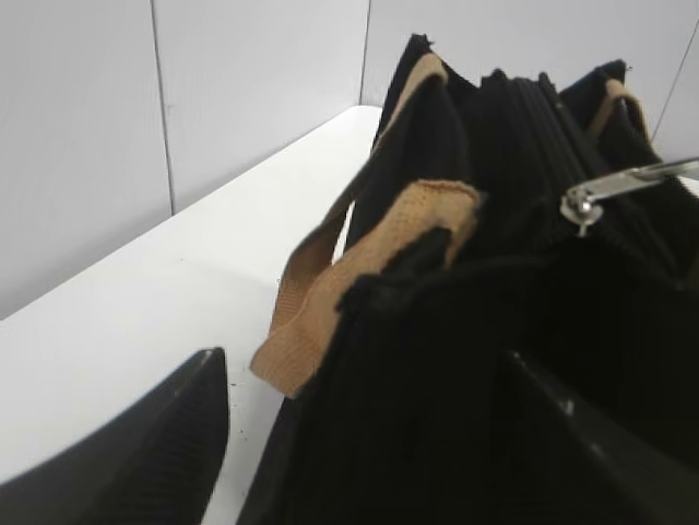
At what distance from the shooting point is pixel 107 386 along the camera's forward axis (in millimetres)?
248

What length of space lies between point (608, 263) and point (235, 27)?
37.6 cm

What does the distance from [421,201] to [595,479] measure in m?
0.061

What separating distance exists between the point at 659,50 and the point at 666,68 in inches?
0.85

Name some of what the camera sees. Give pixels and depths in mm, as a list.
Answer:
- zipper [541,120]: 149 mm

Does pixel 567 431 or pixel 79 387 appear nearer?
pixel 567 431

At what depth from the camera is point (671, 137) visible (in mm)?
627

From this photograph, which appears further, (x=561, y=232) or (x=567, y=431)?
(x=561, y=232)

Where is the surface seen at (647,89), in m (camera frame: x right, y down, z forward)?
(0.335, -0.175, 0.612)

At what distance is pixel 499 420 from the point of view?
0.114 meters

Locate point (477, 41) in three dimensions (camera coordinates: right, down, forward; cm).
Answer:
(15.1, -23.9, 63.6)

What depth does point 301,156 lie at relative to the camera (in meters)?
0.529

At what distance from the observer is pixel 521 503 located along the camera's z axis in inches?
4.06

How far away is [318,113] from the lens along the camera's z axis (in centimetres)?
58.7

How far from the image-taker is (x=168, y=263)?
34.5 centimetres

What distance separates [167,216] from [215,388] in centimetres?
31.6

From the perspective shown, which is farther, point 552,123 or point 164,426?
point 552,123

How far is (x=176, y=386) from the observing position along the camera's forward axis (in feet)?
0.320
